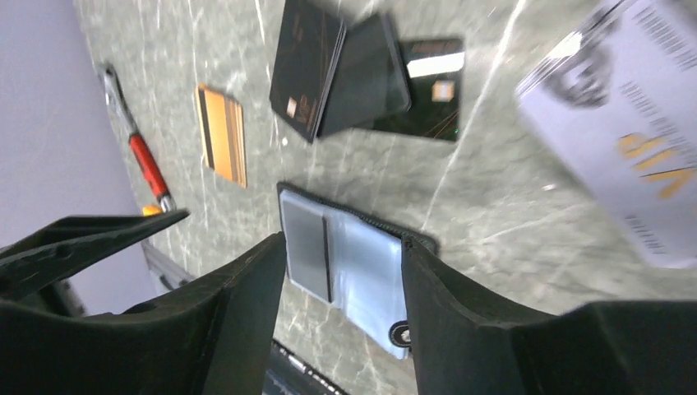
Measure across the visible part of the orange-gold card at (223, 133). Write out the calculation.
Real span: about 8.8 cm
Endpoints: (217, 92), (230, 180)
Apparent span = sqrt((230 - 217)^2 + (180 - 92)^2) = 89 px
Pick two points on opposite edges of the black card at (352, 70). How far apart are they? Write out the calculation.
Real span: about 4.8 cm
Endpoints: (344, 43), (368, 119)
Apparent span = sqrt((368 - 344)^2 + (119 - 43)^2) = 80 px
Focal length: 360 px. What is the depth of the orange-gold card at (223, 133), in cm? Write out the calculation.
Depth = focal length * real span / apparent span = 360 * 8.8 / 89 = 35.6 cm
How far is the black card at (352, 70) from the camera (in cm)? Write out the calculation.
Depth = focal length * real span / apparent span = 360 * 4.8 / 80 = 21.6 cm
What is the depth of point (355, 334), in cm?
31.8
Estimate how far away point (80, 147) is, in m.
0.630
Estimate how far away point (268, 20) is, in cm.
26.4
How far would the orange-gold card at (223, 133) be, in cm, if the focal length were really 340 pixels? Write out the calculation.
Depth = focal length * real span / apparent span = 340 * 8.8 / 89 = 33.6 cm
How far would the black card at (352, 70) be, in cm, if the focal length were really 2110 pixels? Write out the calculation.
Depth = focal length * real span / apparent span = 2110 * 4.8 / 80 = 126.6 cm
